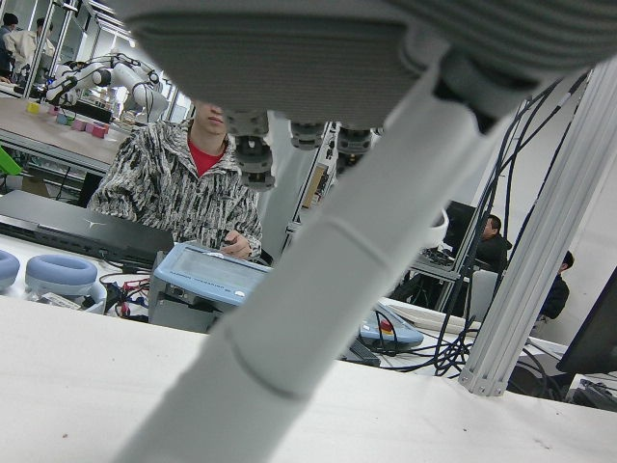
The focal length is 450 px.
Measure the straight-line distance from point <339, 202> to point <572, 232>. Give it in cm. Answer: About 66.2 centimeters
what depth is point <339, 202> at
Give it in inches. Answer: About 2.9 inches
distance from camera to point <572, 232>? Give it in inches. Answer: About 24.7 inches
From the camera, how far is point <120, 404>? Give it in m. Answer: About 0.346 meters
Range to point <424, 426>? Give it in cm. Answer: About 49.2 centimeters
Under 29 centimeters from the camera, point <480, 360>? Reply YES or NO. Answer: NO
